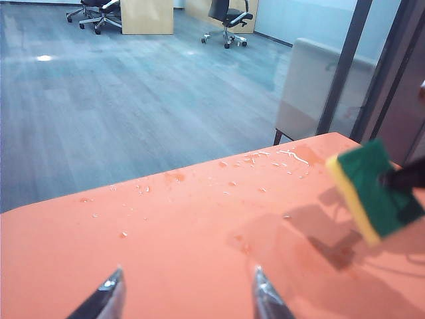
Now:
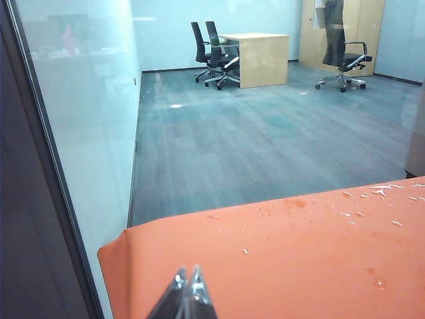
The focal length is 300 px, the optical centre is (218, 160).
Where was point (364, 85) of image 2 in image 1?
[245, 43]
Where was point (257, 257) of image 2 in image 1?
[135, 239]
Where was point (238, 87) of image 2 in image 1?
[120, 33]
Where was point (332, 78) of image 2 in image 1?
[217, 33]
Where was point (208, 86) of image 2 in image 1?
[83, 28]
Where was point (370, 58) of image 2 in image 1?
[251, 15]
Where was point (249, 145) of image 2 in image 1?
[135, 100]
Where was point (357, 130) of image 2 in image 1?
[238, 88]
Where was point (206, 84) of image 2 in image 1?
[82, 25]
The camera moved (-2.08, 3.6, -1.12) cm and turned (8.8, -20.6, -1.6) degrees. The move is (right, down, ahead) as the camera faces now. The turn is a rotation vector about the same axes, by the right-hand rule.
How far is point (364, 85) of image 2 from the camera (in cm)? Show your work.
Match in image 1: (245, 43)
Lens distortion: small
Corrected for the turn = (245, 43) rotated by (-8.8, 20.6, 1.6) degrees = (361, 87)
Parallax in x = 361 - 364 = -3 px, too small to triangulate
Depth ≈ 454.7 cm
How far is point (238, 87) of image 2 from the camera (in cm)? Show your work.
Match in image 1: (120, 33)
Lens distortion: small
Corrected for the turn = (120, 33) rotated by (-8.8, 20.6, 1.6) degrees = (236, 88)
Parallax in x = 236 - 238 = -2 px, too small to triangulate
Depth ≈ 488.4 cm
